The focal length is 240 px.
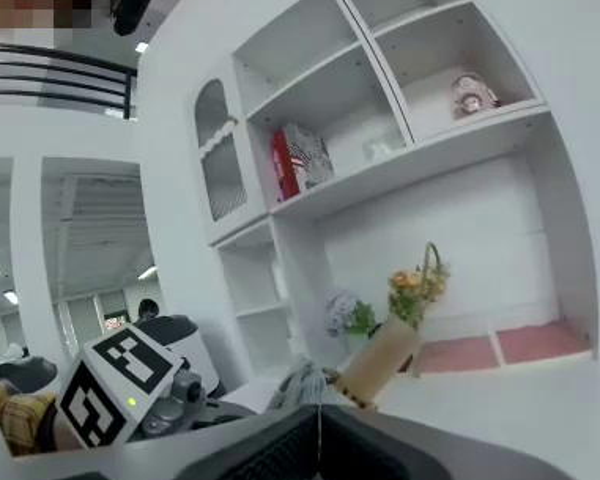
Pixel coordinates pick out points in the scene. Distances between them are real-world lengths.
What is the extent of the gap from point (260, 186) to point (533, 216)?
2.459 ft

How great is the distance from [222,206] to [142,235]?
3587 mm

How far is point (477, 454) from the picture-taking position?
0.045 meters

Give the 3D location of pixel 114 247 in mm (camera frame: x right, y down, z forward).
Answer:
(-3139, 24, 3572)

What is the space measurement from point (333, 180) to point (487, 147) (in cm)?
37.9

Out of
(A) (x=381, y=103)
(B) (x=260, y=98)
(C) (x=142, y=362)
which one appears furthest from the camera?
(B) (x=260, y=98)

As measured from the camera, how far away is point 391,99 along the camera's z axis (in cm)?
47.5

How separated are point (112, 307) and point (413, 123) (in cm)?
586.6

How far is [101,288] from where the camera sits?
424.7 centimetres

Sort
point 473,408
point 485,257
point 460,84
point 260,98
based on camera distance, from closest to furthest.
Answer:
point 473,408 < point 460,84 < point 485,257 < point 260,98

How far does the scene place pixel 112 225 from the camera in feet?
9.485

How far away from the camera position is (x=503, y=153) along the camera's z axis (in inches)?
20.06

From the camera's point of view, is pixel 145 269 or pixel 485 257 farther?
pixel 145 269

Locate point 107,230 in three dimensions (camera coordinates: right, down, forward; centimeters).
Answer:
(-270.6, -22.7, 296.7)

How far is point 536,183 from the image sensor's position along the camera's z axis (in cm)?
45.7

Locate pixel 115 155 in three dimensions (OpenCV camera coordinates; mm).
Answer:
(-1445, -712, 1658)

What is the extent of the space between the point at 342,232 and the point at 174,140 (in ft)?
4.138

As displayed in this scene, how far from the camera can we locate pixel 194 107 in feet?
2.792

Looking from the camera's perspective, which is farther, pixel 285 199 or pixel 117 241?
pixel 117 241

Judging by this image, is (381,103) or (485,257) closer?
(485,257)

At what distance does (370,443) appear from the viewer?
0.061 m

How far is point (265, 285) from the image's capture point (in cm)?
92.2

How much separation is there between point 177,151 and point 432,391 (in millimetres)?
1664
